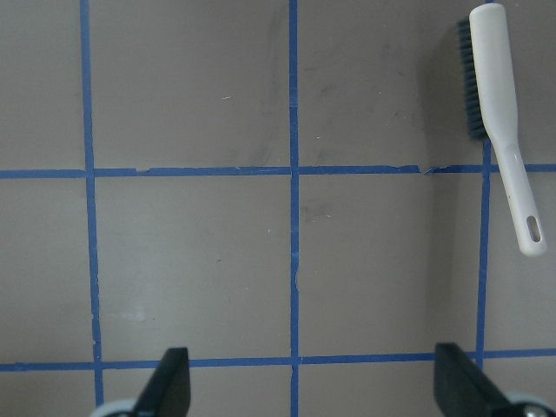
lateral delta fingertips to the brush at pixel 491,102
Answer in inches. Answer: 8.5 inches to the right
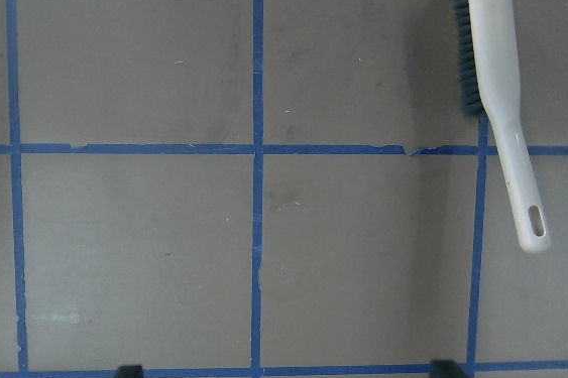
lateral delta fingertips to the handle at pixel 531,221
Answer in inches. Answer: 9.4 inches to the right
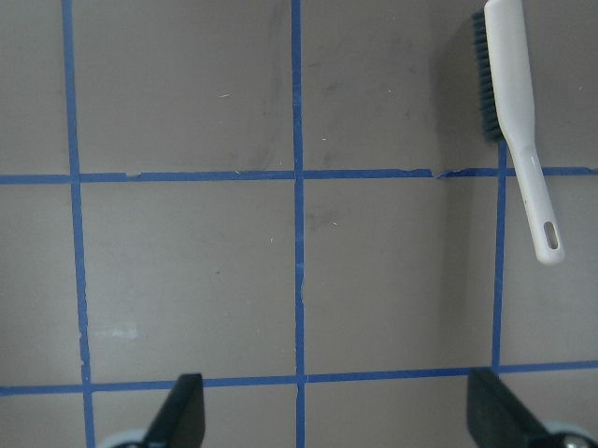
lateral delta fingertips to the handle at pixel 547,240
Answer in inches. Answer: 9.0 inches to the right
